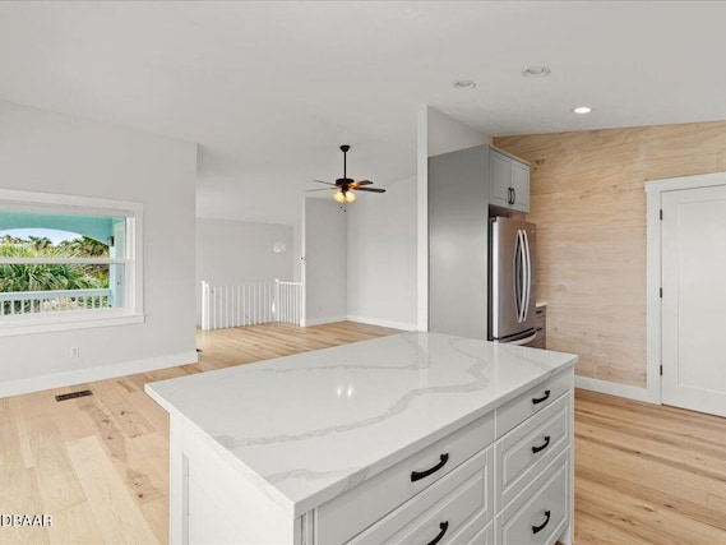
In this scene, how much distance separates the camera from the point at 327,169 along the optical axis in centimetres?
633

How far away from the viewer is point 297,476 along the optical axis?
0.78 m

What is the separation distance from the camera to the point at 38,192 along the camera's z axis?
12.2 ft

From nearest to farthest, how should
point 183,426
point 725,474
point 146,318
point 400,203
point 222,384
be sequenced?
point 183,426 → point 222,384 → point 725,474 → point 146,318 → point 400,203

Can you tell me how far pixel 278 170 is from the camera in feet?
20.0

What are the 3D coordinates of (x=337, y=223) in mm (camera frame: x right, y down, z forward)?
(-555, -1054, 8555)

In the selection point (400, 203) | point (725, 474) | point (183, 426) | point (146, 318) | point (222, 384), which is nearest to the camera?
point (183, 426)

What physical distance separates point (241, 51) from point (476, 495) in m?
2.96

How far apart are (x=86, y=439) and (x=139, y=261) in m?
2.11

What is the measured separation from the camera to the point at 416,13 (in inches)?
87.2

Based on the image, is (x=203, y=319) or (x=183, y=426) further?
(x=203, y=319)

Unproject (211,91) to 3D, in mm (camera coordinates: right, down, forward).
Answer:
(-1337, -1595, 3451)

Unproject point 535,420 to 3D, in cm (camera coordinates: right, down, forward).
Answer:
(65, 56, 149)

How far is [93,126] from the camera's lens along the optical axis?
4.04 meters

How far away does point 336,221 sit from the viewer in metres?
8.53

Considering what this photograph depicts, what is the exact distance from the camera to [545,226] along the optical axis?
435cm

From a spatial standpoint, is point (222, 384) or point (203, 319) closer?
point (222, 384)

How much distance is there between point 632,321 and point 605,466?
182 cm

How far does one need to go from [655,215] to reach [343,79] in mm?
3068

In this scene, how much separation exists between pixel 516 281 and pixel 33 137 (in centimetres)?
469

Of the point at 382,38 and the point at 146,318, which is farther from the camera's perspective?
the point at 146,318

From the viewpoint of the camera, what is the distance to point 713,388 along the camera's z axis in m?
3.45

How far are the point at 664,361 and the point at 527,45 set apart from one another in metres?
3.09
